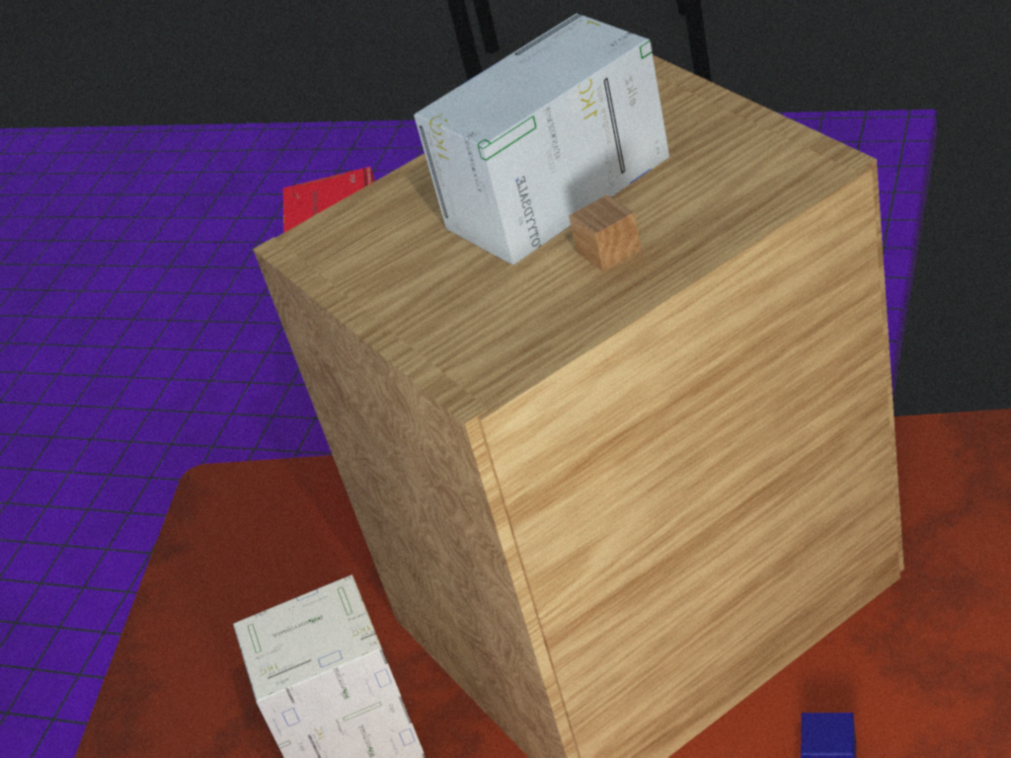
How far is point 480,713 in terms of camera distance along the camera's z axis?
3.418 ft

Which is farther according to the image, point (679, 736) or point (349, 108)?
point (349, 108)

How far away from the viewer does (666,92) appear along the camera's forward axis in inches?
37.14

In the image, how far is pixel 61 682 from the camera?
1144 mm

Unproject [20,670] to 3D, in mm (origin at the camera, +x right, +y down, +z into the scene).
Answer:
(-356, 214, 1162)

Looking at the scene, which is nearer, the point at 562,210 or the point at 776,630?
the point at 562,210

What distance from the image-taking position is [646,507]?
0.86 meters

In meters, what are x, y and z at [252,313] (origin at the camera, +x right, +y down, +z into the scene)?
(-0.230, -0.060, 1.440)

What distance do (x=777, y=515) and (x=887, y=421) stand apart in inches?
3.64

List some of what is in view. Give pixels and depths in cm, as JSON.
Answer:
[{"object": "block", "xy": [827, 735], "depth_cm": 93.7}, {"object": "box", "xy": [544, 135], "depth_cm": 82.0}]

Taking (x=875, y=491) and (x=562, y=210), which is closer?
(x=562, y=210)

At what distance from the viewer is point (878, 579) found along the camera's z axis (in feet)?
3.41

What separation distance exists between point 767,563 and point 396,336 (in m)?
0.29

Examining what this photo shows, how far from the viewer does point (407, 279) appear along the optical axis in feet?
2.81

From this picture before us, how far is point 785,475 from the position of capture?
3.030ft

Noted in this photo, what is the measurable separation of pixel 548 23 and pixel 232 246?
5.664ft

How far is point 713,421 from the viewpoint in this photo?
861 mm

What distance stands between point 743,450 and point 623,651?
0.444 ft
